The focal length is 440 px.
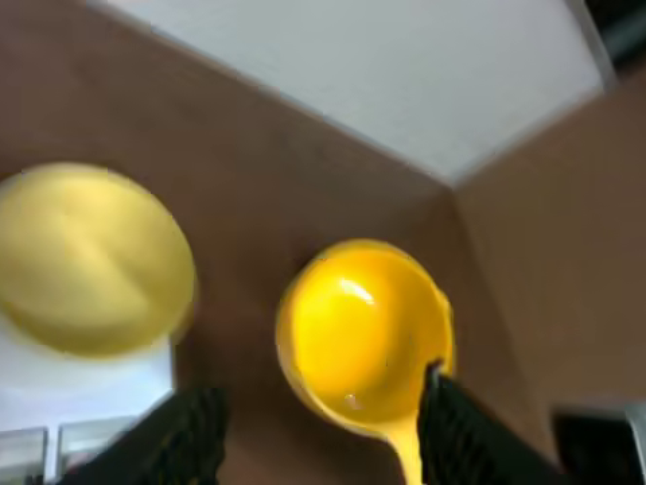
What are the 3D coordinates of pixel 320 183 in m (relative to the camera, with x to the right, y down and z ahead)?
(-0.003, -0.083, 0.623)

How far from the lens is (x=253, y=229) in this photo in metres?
0.482

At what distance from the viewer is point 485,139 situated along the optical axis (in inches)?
32.10

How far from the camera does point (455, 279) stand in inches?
31.08

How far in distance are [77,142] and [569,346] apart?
818 mm

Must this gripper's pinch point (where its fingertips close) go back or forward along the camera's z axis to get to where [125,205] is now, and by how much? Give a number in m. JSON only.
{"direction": "forward", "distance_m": 0.187}

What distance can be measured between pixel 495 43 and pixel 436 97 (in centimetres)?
11.1

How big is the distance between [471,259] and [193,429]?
0.874 m

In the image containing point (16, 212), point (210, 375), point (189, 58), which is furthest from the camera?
point (189, 58)

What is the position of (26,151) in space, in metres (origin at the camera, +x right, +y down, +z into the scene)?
(-0.233, -0.071, 0.342)

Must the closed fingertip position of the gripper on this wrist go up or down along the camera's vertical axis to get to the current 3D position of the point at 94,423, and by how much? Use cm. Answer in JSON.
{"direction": "down", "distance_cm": 7.8}

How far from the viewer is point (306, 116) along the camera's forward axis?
659mm

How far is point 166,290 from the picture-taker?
311 mm

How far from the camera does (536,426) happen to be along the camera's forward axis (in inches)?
29.18

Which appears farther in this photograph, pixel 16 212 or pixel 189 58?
pixel 189 58

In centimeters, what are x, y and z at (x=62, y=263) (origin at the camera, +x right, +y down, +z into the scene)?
(-16.4, 1.3, 27.5)

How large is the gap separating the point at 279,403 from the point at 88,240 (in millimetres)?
219

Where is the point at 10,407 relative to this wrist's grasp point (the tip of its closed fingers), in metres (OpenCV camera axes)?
(-0.174, 0.058, 0.146)

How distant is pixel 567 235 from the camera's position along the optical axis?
0.818 metres

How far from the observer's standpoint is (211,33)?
19.87 inches

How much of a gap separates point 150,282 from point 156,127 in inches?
8.21

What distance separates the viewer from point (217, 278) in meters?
0.417

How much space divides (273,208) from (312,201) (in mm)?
80

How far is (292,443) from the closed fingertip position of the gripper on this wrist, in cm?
32.9

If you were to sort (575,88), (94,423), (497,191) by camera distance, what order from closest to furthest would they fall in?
(94,423) < (575,88) < (497,191)

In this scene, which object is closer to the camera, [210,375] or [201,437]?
[201,437]

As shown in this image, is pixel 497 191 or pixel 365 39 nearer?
pixel 365 39
